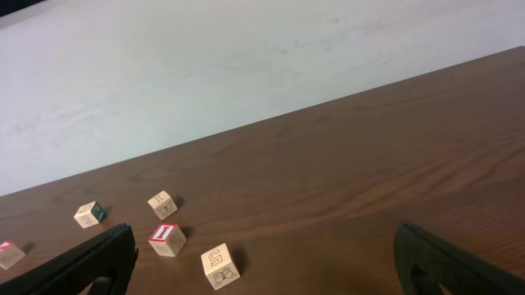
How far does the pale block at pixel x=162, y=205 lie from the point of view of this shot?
16.1 in.
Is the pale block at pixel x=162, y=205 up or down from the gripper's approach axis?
Down.
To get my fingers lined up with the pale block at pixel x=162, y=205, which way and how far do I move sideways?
6.0 in left.
